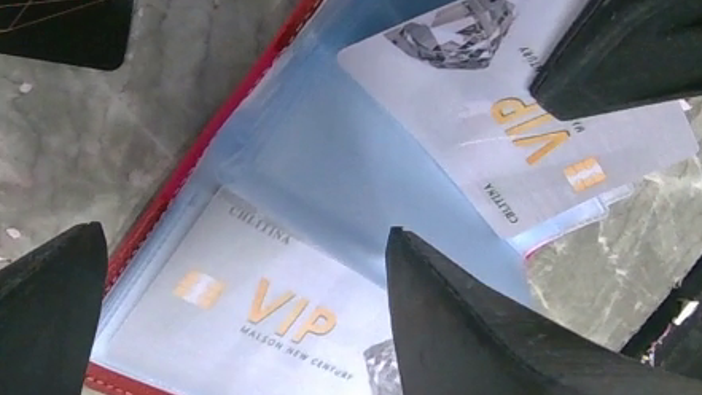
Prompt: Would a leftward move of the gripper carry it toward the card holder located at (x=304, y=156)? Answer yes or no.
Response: No.

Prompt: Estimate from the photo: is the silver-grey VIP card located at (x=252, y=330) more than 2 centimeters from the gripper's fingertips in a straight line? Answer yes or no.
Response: Yes.

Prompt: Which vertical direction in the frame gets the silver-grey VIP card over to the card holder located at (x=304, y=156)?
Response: up

